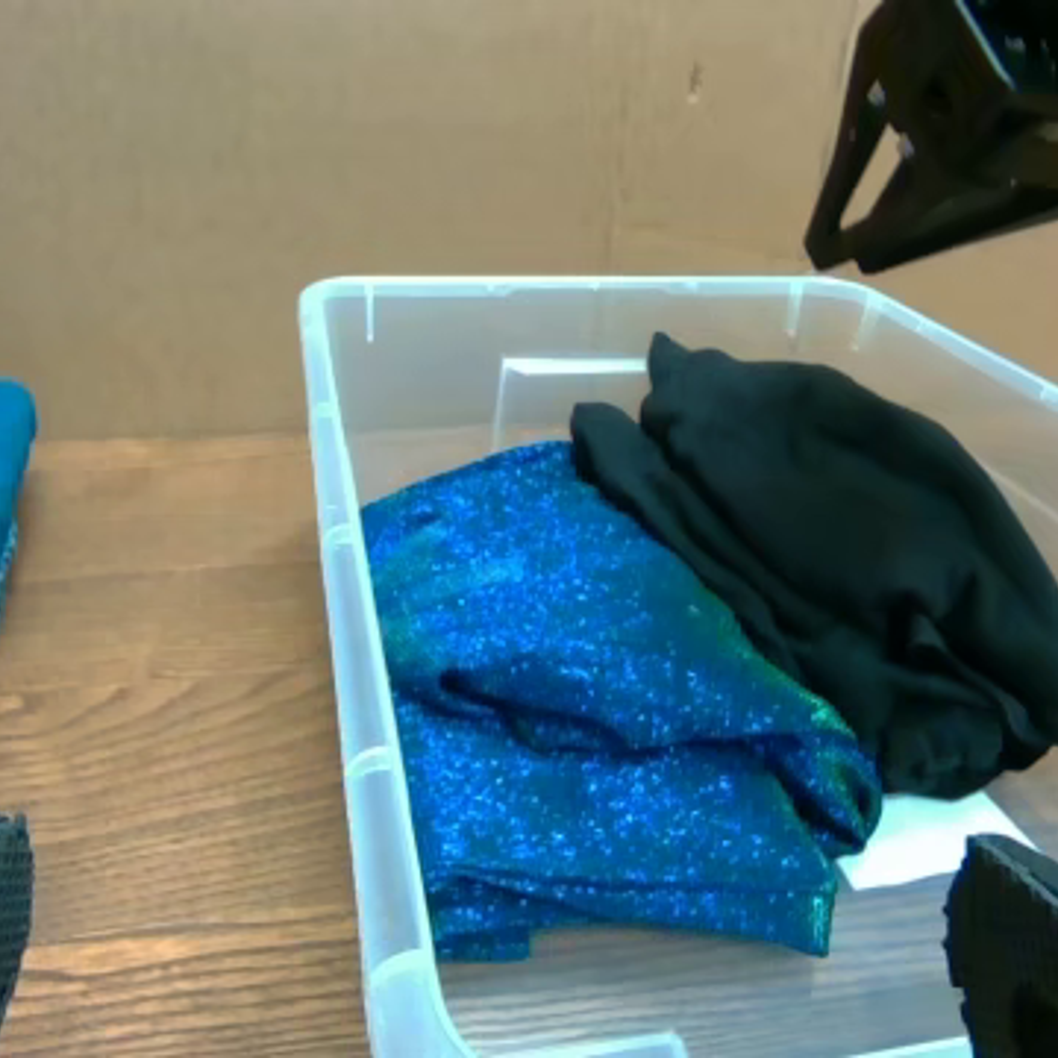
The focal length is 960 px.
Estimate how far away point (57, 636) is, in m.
0.41
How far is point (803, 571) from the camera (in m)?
0.33
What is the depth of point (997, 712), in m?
0.31
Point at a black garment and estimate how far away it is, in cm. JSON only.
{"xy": [818, 498], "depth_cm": 34.9}
